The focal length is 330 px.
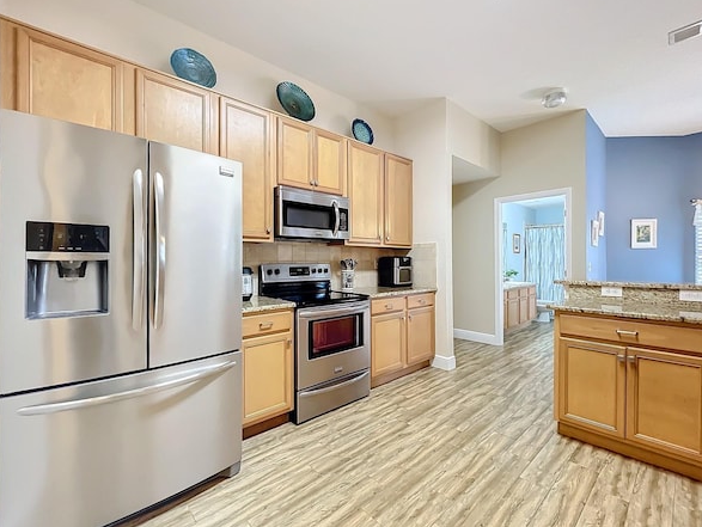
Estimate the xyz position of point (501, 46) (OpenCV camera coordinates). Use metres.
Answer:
(1.22, -1.75, 2.66)

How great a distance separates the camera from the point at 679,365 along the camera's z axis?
183cm

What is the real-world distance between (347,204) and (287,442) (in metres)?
2.05

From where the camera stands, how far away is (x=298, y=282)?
125 inches

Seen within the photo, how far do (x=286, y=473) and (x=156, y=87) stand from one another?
2.48 m

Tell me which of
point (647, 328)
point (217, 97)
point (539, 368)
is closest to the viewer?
point (647, 328)

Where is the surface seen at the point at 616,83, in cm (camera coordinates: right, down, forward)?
(262, -178, 322)

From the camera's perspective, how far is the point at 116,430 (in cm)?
149

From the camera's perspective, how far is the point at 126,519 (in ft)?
5.24

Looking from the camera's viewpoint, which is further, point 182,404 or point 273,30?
point 273,30

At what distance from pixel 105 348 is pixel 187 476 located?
0.78 metres

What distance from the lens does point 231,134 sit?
8.06 ft

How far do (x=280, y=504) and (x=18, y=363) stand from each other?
1.30m

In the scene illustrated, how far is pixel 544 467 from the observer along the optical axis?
6.44 ft

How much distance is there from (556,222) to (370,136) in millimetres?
5247

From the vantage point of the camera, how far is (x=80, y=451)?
141cm

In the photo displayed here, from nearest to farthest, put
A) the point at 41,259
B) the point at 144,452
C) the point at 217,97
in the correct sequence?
the point at 41,259
the point at 144,452
the point at 217,97

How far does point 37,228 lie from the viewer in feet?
4.34

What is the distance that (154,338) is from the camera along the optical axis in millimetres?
1594

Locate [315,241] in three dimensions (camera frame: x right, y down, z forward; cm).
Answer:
(-35, -21, 328)

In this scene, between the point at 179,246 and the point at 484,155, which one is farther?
the point at 484,155

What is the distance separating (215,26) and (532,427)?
12.5 ft

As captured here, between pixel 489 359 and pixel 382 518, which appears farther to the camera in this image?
pixel 489 359
